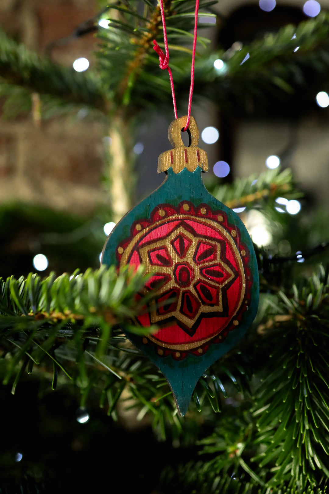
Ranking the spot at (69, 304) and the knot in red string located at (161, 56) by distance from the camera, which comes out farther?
The knot in red string located at (161, 56), by depth.
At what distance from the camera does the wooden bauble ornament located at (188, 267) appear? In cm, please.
Depth: 18.0 cm.
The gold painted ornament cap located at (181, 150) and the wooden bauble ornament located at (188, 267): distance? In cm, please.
That's roughly 4.1 cm.
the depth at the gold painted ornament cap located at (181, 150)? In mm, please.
That's 191 mm.
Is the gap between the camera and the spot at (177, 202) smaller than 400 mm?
Yes
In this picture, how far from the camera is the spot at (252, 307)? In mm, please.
Roughly 186 mm.
